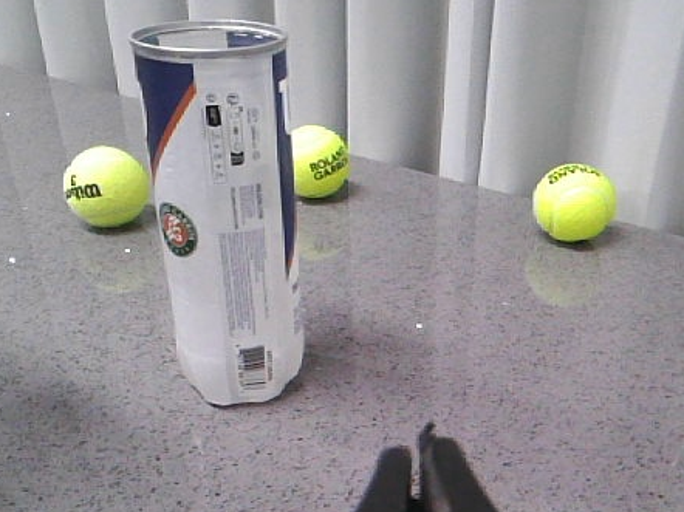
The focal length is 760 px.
1. To crop this photo so the can at (214, 76) is cut out but the Wilson ball at (107, 184) stays in, which side should be trimmed: left or right?
Right.
2. Does moving the Wilson ball at (107, 184) leftward, as the camera sees it, eat into the gap between it and the can at (214, 76)?
No.
3. If the Wilson ball at (107, 184) is ranked as more distant from the camera than the can at (214, 76), is that ranking wrong or correct?
Correct.
